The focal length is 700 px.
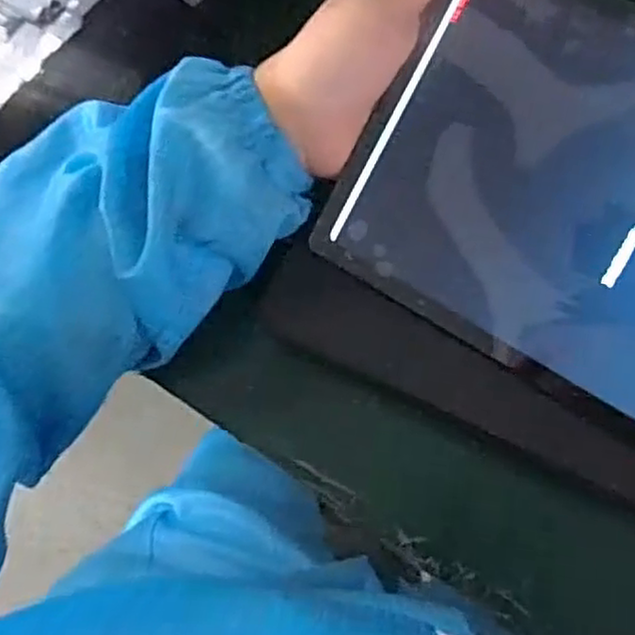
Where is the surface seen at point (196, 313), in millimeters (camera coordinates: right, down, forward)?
(-49, -3, 315)

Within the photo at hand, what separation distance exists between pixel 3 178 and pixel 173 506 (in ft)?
1.035

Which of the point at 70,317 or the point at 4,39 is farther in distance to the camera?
the point at 4,39

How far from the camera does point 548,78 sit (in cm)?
26.6

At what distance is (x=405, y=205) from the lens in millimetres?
296

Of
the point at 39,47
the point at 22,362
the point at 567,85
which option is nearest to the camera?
the point at 567,85

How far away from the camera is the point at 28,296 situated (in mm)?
292

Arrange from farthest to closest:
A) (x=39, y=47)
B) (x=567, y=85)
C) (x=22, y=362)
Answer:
(x=39, y=47)
(x=22, y=362)
(x=567, y=85)

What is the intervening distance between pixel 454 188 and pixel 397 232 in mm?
31

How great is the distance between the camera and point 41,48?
0.327m

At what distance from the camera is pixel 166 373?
34.7 centimetres

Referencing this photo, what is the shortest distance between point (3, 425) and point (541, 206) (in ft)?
0.732

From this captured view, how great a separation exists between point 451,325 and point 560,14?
135 mm

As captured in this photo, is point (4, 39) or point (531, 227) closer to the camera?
point (531, 227)

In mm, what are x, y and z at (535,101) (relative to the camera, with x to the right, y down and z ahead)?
(89, -89, 269)

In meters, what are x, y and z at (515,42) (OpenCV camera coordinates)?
(0.081, -0.113, 0.270)

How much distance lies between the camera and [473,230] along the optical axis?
11.25 inches

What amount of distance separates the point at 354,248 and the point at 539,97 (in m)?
0.101

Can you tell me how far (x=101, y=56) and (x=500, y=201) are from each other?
0.198 metres

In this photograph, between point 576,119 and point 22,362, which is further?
point 22,362

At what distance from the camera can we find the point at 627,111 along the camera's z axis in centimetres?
25.4

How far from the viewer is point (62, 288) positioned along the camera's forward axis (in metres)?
0.297

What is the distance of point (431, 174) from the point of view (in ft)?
0.949
